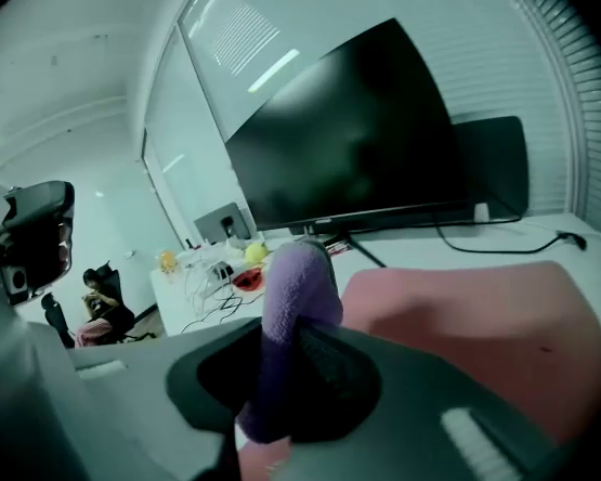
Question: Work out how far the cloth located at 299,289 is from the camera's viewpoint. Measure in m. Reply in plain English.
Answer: It's 0.098 m away.

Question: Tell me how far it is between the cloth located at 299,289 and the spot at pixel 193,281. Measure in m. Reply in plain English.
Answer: About 0.719 m, straight-line.

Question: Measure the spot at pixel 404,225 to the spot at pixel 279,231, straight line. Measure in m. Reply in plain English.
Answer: Looks like 0.530 m.

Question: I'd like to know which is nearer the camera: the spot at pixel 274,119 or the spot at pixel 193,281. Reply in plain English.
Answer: That's the spot at pixel 274,119.

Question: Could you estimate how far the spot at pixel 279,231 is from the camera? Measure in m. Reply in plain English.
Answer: Somewhere near 0.791 m.

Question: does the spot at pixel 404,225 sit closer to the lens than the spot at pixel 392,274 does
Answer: No.

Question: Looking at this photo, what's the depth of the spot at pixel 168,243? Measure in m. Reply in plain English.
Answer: It's 2.163 m away.

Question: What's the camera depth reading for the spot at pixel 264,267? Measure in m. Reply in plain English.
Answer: It's 0.542 m away.

